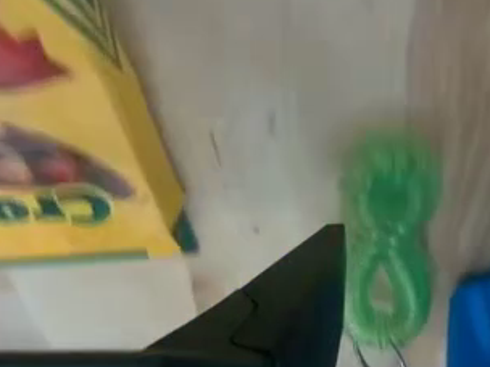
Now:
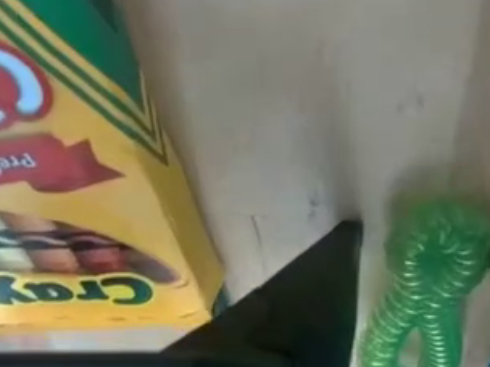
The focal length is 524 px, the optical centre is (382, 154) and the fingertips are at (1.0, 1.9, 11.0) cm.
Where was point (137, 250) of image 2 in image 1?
[93, 159]
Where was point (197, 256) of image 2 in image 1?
[156, 171]
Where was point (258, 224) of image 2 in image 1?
[217, 143]
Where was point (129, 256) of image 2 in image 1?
[85, 166]
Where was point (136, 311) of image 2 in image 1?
[96, 233]
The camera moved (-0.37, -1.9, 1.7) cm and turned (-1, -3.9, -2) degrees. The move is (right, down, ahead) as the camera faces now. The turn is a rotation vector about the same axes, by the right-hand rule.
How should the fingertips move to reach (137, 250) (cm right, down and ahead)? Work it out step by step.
Match in image 1: (93, 159)
Lens distortion: small
Corrected for the turn = (93, 159) rotated by (1, 3.9, 2) degrees = (138, 141)
Disparity in y = 141 - 250 = -109 px
Pixels from centre = 141 - 154 = -13 px
Depth = (focal length * move down - pixels from centre * move ahead) / disparity = (524 * (-1.9) - (-13) * 1.7) / (-109) = (-995.6 - (-22.1)) / (-109) = -973.5 / (-109) = 8.9 cm
Right of the camera = (x - centre x) * depth / focal length = (137 - 382) * 8.9 / 524 = -4.2 cm
Down from the camera = (y - centre y) * depth / focal length = (250 - 154) * 8.9 / 524 = 1.6 cm
From the fingertips = (right, down, depth) - fingertips = (-4.2, 1.6, 8.9) - (1.0, 1.9, 11.0) = (-5.2, -0.3, -2.1) cm
Would the fingertips close on that exact spot? no
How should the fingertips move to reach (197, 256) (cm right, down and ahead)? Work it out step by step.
Match in image 1: (156, 171)
Lens distortion: small
Corrected for the turn = (156, 171) rotated by (1, 3.9, 2) degrees = (197, 154)
Disparity in y = 154 - 256 = -102 px
Pixels from centre = 154 - 154 = 0 px
Depth = (focal length * move down - pixels from centre * move ahead) / disparity = (524 * (-1.9) - 0 * 1.7) / (-102) = (-995.6 - 0) / (-102) = -995.6 / (-102) = 9.8 cm
Right of the camera = (x - centre x) * depth / focal length = (197 - 382) * 9.8 / 524 = -3.5 cm
Down from the camera = (y - centre y) * depth / focal length = (256 - 154) * 9.8 / 524 = 1.9 cm
From the fingertips = (right, down, depth) - fingertips = (-3.5, 1.9, 9.8) - (1.0, 1.9, 11.0) = (-4.5, 0.0, -1.2) cm
Would the fingertips close on that exact spot? maybe
